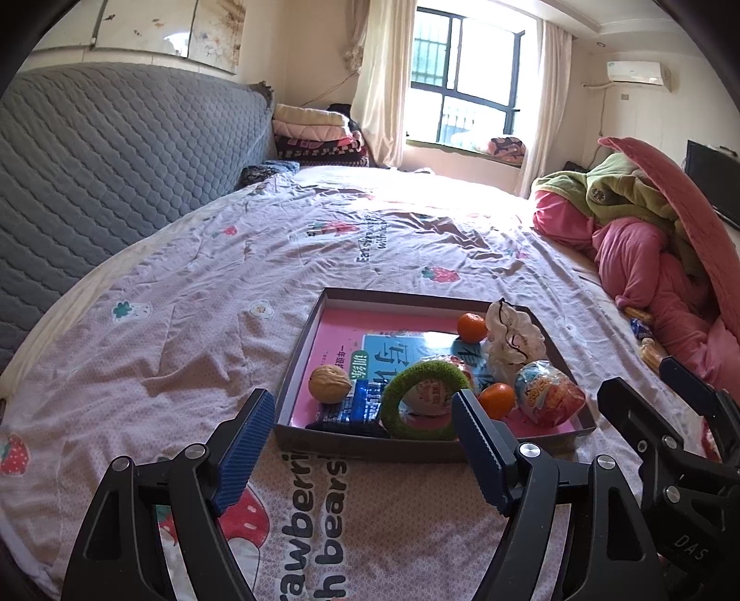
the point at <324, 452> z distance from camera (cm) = 21.6
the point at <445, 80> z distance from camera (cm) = 247.9
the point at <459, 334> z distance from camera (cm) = 35.5
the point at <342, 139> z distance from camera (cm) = 163.2
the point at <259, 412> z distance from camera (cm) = 9.9
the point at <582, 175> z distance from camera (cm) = 74.5
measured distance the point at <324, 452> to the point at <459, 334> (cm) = 22.6
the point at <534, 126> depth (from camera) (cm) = 207.1
